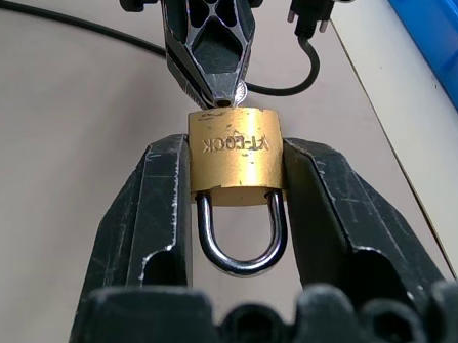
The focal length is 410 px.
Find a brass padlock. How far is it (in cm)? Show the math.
Pixel: (236, 141)
Endpoints: (233, 107), (242, 276)
Apparent size = sqrt((242 - 233)^2 + (276 - 107)^2) = 169 px
Actual size ≈ 4.1 cm
Depth = focal length * actual size / apparent size = 410 * 4.1 / 169 = 9.9 cm
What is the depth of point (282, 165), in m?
0.103
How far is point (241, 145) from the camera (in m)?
0.099
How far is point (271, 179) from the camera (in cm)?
9.7
